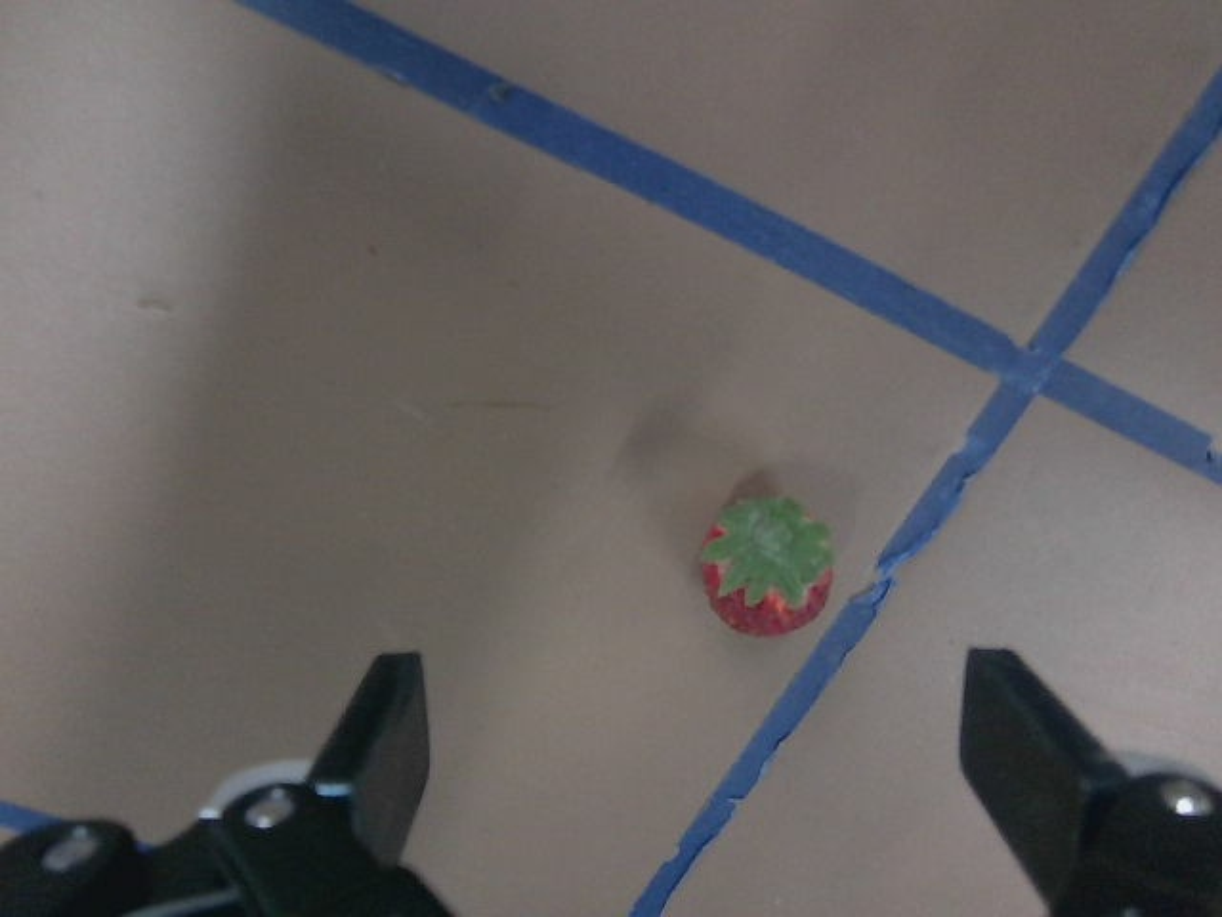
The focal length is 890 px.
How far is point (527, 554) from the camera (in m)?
0.226
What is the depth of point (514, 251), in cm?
19.5
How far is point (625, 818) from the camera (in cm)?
26.5
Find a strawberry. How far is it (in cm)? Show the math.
Pixel: (766, 554)
Edge pixels: (766, 499), (766, 635)
Apparent size = 635 - 499 = 136 px
Real size ≈ 3.1 cm
Depth = focal length * real size / apparent size = 890 * 3.1 / 136 = 20.3 cm
